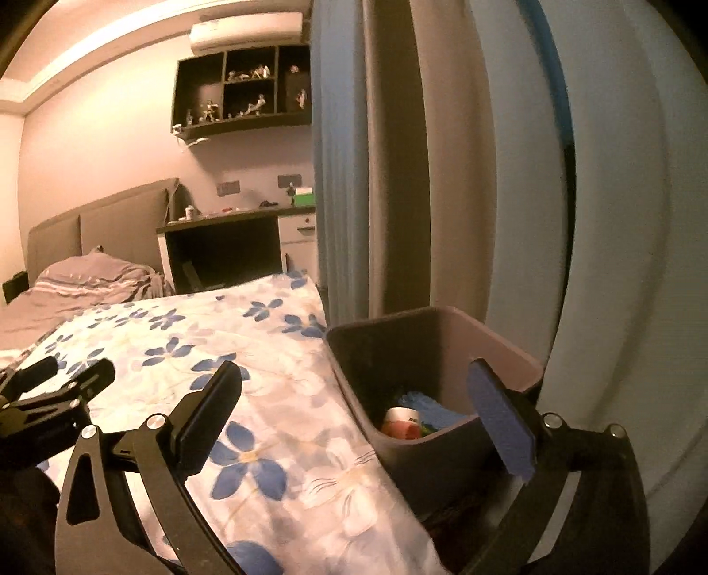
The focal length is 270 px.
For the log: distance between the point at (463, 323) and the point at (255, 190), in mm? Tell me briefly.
About 1898 mm, straight-line.
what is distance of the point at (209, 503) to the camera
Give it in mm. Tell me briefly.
Estimated at 167 mm.
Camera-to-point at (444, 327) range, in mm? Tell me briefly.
It's 462 mm away.
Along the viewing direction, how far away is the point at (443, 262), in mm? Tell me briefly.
Looks like 449 mm.
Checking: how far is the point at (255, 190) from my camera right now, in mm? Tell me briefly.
It's about 1882 mm away.
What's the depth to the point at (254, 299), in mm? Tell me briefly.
I'd estimate 633 mm.
